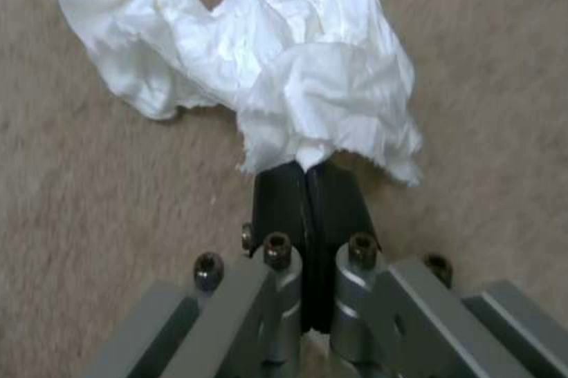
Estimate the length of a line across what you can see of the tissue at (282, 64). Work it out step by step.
Real size ≈ 13.2 cm
Edges: (85, 45), (413, 78)
Apparent size = √((413 − 85)² + (78 − 45)²) = 330 px
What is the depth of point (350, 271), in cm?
9.2
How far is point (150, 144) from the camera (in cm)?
14.6
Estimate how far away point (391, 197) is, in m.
0.14
